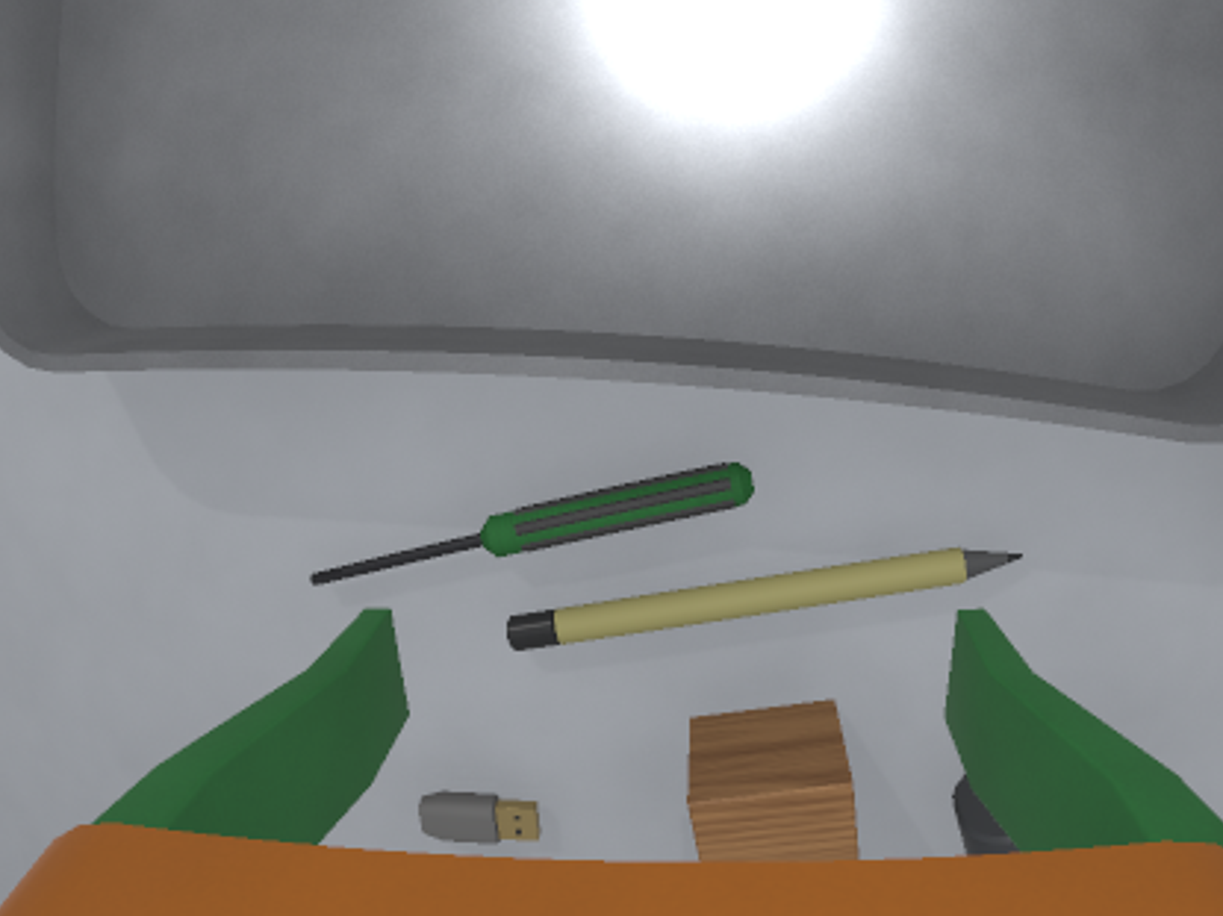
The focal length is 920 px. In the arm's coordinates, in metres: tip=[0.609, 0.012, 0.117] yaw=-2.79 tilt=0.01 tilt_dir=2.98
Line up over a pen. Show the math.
Pen: at (750, 596)
Going straight down, the gripper lands at: (682, 530)
Gap right in the picture ≈ 0.016 m
Gap up in the picture ≈ -0.013 m
Picture right, in the arm's axes = (cos(yaw), sin(yaw)) = (cos(-2.79), sin(-2.79)) = (-0.939, -0.344)
Picture up, in the arm's axes = (-sin(yaw), cos(yaw)) = (0.344, -0.939)
Move = gap right × picture right + gap up × picture up = 0.016 × (-0.939, -0.344) + (-0.013) × (0.344, -0.939) = (-0.019, 0.007) m
Target = tip + move = (0.609, 0.012) + (-0.019, 0.007) = (0.590, 0.019) m
Distance to move = √((-0.019)² + 0.007²) = 0.02025 m
Already lined up (within 0.02 m)? 0.02025 ≥ 0.02, so no
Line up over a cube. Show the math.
Cube: at (770, 784)
Going straight down, the gripper lands at: (682, 530)
Gap right in the picture ≈ 0.021 m
Gap up in the picture ≈ -0.051 m
Picture right, in the arm's axes = (cos(yaw), sin(yaw)) = (cos(-2.79), sin(-2.79)) = (-0.939, -0.344)
Picture up, in the arm's axes = (-sin(yaw), cos(yaw)) = (0.344, -0.939)
Move = gap right × picture right + gap up × picture up = 0.021 × (-0.939, -0.344) + (-0.051) × (0.344, -0.939) = (-0.037, 0.041) m
Target = tip + move = (0.609, 0.012) + (-0.037, 0.041) = (0.572, 0.053) m
Distance to move = √((-0.037)² + 0.041²) = 0.055 m
Already lined up (within 0.02 m)? 0.055 ≥ 0.02, so no
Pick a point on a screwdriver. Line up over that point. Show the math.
Screwdriver: at (582, 516)
Going straight down, the gripper lands at: (682, 530)
Gap right in the picture ≈ -0.023 m
Gap up in the picture ≈ 0.009 m
Picture right, in the arm's axes = (cos(yaw), sin(yaw)) = (cos(-2.79), sin(-2.79)) = (-0.939, -0.344)
Picture up, in the arm's axes = (-sin(yaw), cos(yaw)) = (0.344, -0.939)
Move = gap right × picture right + gap up × picture up = -0.023 × (-0.939, -0.344) + 0.009 × (0.344, -0.939) = (0.025, -0.001) m
Target = tip + move = (0.609, 0.012) + (0.025, -0.001) = (0.634, 0.011) m
Distance to move = √(0.025² + (-0.001)²) = 0.025 m
Already lined up (within 0.02 m)? 0.025 ≥ 0.02, so no
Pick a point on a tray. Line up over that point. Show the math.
Tray: at (676, 136)
Going straight down, the gripper lands at: (682, 530)
Gap right in the picture ≈ -0.001 m
Gap up in the picture ≈ 0.096 m
Picture right, in the arm's axes = (cos(yaw), sin(yaw)) = (cos(-2.79), sin(-2.79)) = (-0.939, -0.344)
Picture up, in the arm's axes = (-sin(yaw), cos(yaw)) = (0.344, -0.939)
Move = gap right × picture right + gap up × picture up = -0.001 × (-0.939, -0.344) + 0.096 × (0.344, -0.939) = (0.034, -0.090) m
Target = tip + move = (0.609, 0.012) + (0.034, -0.090) = (0.643, -0.078) m
Distance to move = √(0.034² + (-0.090)²) = 0.096 m
Already lined up (within 0.02 m)? 0.096 ≥ 0.02, so no
